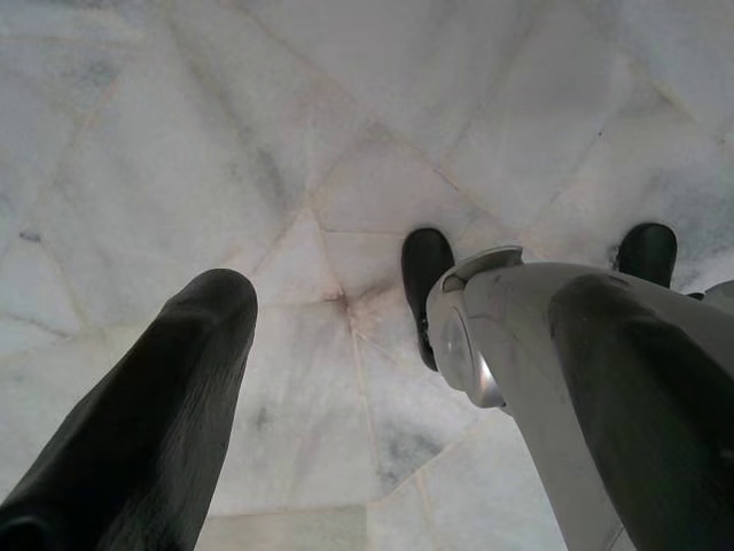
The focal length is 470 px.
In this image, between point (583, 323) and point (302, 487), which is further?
point (302, 487)

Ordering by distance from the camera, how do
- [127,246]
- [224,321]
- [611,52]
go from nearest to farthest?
[224,321] < [611,52] < [127,246]

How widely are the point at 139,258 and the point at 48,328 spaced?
17.1cm

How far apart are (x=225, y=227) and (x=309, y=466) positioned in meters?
0.35

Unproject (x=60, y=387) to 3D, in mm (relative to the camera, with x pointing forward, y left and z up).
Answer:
(657, 445, -160)

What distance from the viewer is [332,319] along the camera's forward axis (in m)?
0.62

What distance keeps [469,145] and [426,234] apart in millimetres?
124

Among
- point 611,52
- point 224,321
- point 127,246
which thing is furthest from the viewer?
point 127,246

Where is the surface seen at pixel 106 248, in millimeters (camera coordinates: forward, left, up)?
(622, 358, 36)

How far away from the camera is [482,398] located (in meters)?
0.29

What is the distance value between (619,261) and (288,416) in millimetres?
486

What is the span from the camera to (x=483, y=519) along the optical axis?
2.137ft

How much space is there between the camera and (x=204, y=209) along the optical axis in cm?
60.7

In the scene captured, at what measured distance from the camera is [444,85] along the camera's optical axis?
22.43 inches

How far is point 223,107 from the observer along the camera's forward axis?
584mm

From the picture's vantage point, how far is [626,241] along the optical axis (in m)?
0.59

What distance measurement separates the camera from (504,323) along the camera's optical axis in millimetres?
206

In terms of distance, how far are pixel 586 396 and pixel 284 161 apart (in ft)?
1.82

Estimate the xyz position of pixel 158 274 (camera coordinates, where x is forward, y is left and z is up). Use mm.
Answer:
(624, 287, 0)

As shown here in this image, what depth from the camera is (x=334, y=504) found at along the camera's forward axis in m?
0.66

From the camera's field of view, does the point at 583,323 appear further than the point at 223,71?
No

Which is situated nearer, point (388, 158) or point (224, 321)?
point (224, 321)

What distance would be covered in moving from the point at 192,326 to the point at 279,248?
1.794 feet
